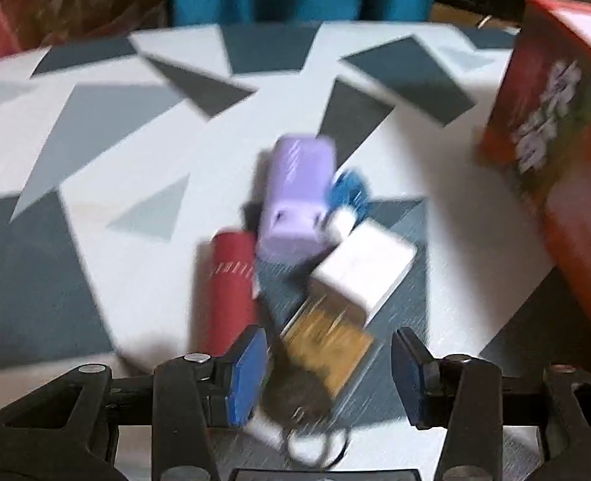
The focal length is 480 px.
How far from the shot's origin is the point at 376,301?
23.0 cm

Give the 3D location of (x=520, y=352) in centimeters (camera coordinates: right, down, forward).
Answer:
(12.0, 6.1, 23.5)

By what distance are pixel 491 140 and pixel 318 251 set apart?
0.177 metres

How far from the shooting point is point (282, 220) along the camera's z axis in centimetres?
26.1

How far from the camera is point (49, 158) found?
31.7cm

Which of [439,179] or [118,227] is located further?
[439,179]

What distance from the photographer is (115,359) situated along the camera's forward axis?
22.4cm

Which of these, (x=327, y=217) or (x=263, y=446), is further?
(x=327, y=217)

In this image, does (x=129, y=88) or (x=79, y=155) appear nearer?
(x=79, y=155)

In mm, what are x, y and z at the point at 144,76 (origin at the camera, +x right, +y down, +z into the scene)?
(-133, -141, 390)

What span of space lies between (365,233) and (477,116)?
0.194m

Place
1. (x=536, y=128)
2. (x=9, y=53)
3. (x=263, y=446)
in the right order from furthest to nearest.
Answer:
(x=9, y=53) → (x=536, y=128) → (x=263, y=446)

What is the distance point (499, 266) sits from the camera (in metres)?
0.274

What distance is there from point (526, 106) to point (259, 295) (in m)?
0.210

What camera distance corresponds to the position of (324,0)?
466mm

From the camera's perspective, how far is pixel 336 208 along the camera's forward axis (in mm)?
265

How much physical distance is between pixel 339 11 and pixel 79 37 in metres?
0.724

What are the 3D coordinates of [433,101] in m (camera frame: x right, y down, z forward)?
(0.116, -0.117, 0.384)

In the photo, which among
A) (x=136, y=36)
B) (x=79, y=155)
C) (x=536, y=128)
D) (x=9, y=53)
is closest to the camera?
(x=536, y=128)

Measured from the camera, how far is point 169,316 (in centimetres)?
24.3

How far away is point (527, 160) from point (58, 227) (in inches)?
12.13

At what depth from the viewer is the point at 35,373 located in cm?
21.5

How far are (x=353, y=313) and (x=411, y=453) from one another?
7.5 cm
